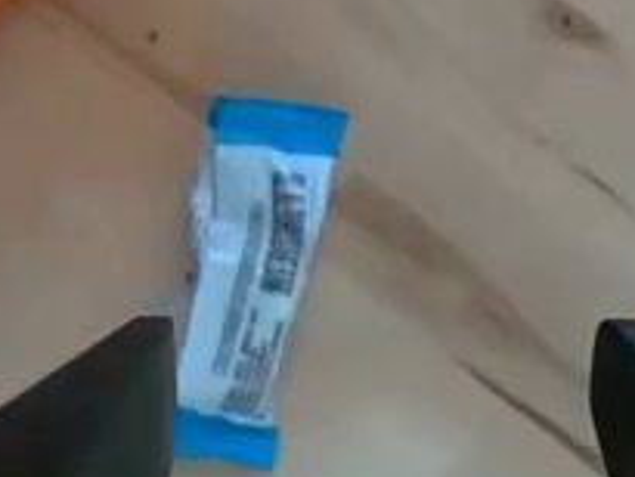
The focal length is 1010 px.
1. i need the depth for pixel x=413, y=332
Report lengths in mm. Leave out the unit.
252
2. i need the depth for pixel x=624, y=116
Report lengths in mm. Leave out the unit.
246
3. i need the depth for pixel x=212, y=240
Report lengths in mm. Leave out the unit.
243
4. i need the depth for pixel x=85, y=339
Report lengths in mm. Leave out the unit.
264
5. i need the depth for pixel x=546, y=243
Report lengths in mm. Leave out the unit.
248
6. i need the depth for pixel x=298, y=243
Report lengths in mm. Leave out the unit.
245
